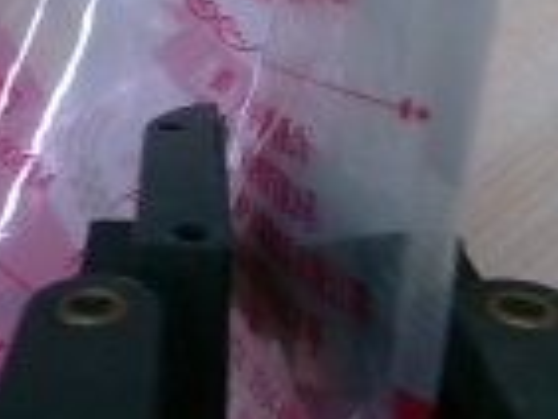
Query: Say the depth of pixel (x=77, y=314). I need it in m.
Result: 0.073
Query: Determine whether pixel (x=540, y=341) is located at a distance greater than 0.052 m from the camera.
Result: yes
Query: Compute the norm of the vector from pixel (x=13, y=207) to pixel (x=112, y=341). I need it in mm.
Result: 82
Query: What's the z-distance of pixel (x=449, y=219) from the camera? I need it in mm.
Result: 75
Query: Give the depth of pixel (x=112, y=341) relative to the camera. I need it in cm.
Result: 6.9
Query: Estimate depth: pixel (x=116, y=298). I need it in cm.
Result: 7.4
